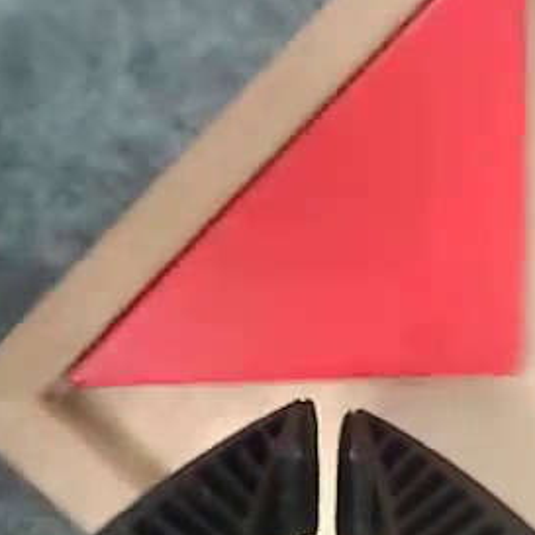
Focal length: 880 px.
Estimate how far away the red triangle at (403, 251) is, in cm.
13.7
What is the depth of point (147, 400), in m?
0.14
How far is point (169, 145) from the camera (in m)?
0.14
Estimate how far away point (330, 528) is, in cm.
14.6
